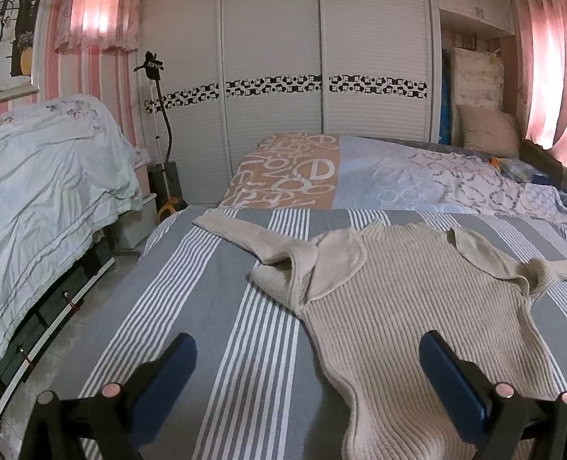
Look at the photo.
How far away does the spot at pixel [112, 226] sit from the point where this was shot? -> Maybe 195 cm.
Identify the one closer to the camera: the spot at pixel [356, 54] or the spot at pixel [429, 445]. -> I'd say the spot at pixel [429, 445].
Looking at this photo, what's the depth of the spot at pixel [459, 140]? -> The depth is 215 cm.
